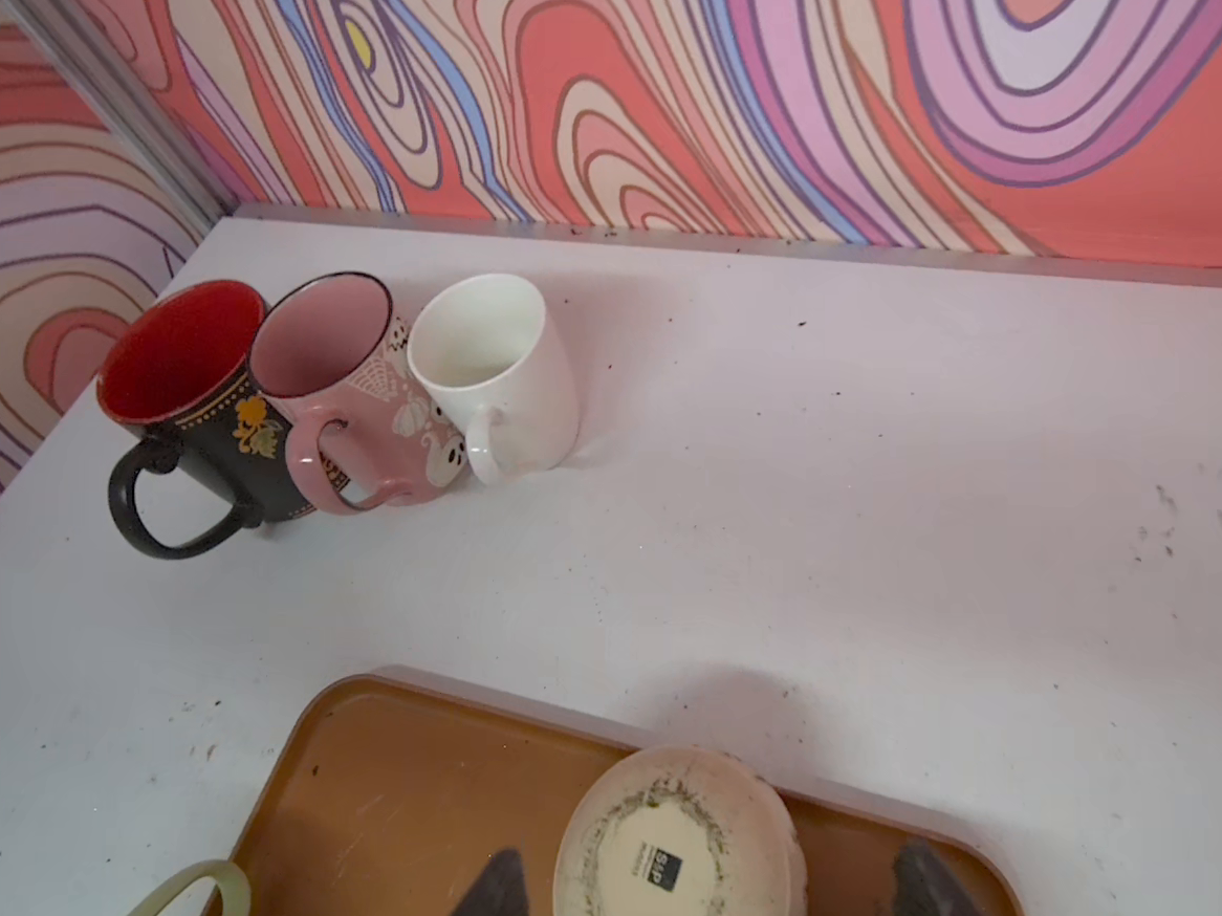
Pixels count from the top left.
To reach the horizontal middle of the picture, the black mug @ (176, 360) must slide right.
The side of the image the white mug @ (483, 350) must move toward to reach the cream mug @ (679, 892) is the right.
In distance from the camera, the black mug @ (176, 360) compared with the cream mug @ (679, 892) is farther.
